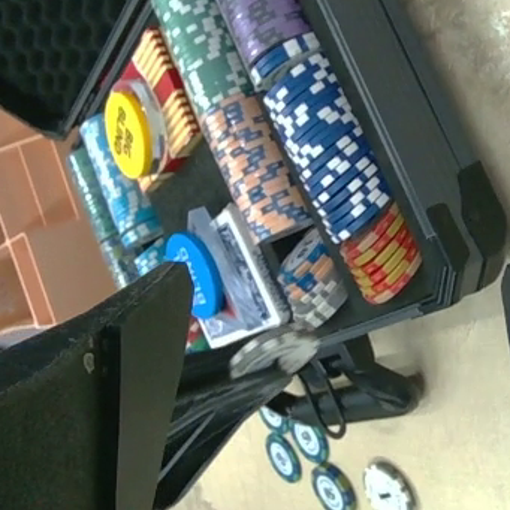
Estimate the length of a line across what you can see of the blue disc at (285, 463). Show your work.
True span ≈ 4.1 cm
Edge pixels: (270, 433), (295, 482)
Apparent span = √((295 - 270)² + (482 - 433)²) = 55 px
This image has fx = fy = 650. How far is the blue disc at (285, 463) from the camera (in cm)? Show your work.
Depth = focal length × true span / apparent span = 650 × 4.1 / 55 = 48.5 cm
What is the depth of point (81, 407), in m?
0.088
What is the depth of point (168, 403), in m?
0.129
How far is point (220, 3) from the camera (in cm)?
27.9
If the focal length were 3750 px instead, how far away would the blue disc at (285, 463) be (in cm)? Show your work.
Depth = focal length × true span / apparent span = 3750 × 4.1 / 55 = 279.5 cm
